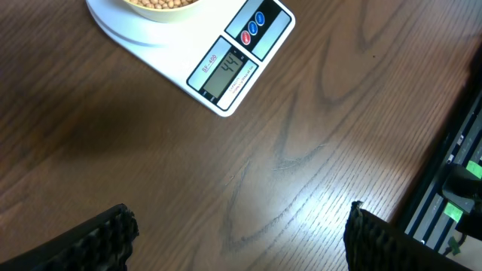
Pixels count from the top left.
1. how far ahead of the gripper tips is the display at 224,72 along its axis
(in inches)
8.2
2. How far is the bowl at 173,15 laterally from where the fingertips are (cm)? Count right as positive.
-6.3
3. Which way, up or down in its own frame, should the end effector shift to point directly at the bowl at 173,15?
up
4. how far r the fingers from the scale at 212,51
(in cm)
22.0
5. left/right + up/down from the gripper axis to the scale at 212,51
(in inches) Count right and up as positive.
-1.3, 1.4
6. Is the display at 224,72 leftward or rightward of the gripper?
left
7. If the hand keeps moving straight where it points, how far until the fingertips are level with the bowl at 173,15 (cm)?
17.7
